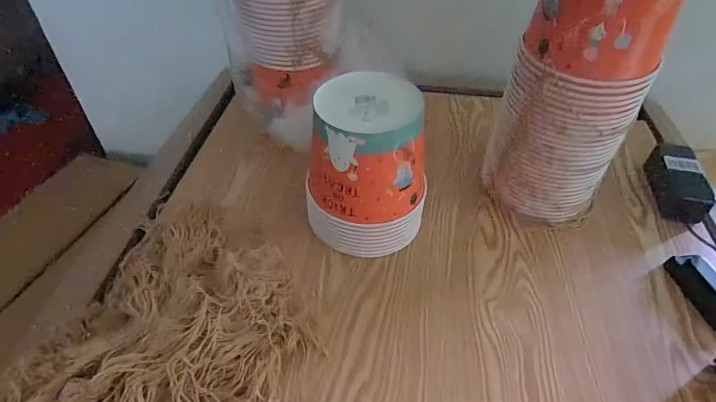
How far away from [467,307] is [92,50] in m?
1.12

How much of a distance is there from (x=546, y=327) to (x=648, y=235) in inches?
9.48

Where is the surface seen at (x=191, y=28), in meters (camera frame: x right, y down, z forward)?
(-0.469, -0.485, 1.223)

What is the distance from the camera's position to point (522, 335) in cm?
51.3

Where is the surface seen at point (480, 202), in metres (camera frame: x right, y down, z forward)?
(0.185, 0.003, 0.658)

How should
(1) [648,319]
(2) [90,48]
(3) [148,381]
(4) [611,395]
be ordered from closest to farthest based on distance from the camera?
(3) [148,381] → (4) [611,395] → (1) [648,319] → (2) [90,48]

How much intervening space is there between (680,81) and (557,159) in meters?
0.90

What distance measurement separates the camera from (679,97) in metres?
1.18

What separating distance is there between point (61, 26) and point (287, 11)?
75.4cm

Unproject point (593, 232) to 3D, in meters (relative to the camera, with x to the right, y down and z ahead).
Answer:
(0.339, 0.046, 0.625)

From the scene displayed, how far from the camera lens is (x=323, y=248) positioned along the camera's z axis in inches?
23.61

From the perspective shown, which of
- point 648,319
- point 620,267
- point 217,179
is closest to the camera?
point 648,319

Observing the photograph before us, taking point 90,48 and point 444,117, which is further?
point 90,48

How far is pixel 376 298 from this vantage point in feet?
1.78

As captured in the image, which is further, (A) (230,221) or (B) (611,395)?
(A) (230,221)

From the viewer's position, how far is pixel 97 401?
40.6cm

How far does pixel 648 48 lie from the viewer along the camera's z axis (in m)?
0.47

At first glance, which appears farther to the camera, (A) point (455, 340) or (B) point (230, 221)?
(B) point (230, 221)

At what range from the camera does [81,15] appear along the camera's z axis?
3.490 feet

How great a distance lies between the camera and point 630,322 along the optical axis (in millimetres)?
525

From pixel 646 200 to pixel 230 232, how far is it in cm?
62.8

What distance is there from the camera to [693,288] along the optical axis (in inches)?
21.86

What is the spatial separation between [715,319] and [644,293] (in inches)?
3.04
